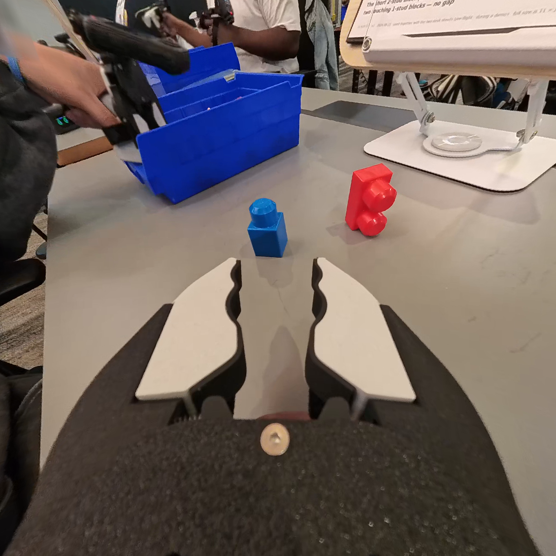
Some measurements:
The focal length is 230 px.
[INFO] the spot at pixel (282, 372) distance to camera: 17.5cm
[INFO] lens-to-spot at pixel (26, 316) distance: 128.2cm
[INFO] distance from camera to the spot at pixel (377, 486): 4.3cm
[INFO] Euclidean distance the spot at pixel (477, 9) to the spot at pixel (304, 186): 22.5cm
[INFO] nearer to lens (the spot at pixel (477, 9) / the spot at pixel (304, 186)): the spot at pixel (477, 9)
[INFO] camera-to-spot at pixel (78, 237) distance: 34.5cm
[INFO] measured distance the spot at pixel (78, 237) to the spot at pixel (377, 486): 44.6cm
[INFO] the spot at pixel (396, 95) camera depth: 268.7cm
